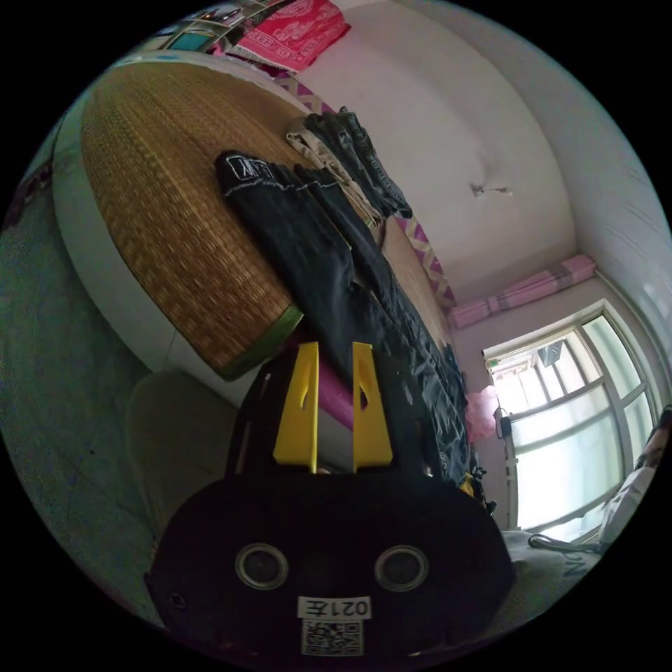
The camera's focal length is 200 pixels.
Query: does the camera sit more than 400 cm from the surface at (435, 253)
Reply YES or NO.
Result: NO.
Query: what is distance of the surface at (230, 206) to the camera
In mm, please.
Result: 128 mm.
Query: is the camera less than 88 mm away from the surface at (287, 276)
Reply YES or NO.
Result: NO.
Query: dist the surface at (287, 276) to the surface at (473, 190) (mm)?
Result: 2503 mm.
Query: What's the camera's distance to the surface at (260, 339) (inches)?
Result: 5.8 in.
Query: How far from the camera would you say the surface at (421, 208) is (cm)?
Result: 177.9 cm.
